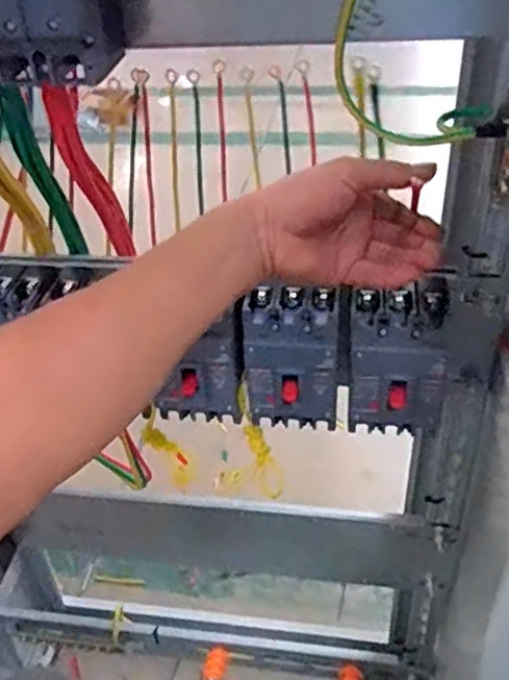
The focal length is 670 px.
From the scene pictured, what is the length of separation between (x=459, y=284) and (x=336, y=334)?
115 mm

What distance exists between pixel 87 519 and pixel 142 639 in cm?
44.8

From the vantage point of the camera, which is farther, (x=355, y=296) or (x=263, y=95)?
(x=263, y=95)

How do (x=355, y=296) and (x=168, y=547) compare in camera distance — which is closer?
(x=355, y=296)

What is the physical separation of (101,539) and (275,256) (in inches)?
42.66

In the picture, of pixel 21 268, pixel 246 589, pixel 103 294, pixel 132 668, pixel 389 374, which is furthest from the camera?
pixel 246 589

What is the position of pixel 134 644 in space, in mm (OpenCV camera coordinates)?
(-172, 433, 990)

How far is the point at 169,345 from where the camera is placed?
0.41m

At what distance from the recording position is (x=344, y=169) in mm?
456

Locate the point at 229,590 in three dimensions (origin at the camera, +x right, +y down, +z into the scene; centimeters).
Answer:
(-5.0, 49.6, 137.3)

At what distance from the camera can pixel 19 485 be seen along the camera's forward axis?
34.1 cm

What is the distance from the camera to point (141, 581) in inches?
54.92

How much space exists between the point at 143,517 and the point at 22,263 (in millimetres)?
920

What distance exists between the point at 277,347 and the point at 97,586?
103.9 cm

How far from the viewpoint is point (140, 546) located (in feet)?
4.61

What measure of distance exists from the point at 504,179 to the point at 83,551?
46.65 inches

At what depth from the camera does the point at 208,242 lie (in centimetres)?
43.7

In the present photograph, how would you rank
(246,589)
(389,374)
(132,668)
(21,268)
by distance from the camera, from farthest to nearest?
1. (246,589)
2. (132,668)
3. (21,268)
4. (389,374)

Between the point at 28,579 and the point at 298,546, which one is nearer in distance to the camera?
the point at 28,579

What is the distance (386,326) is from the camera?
1.719 ft

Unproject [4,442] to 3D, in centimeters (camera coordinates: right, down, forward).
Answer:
(-12.4, 5.0, 33.4)

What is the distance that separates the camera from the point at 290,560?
137.0 centimetres

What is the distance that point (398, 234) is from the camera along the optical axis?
510mm
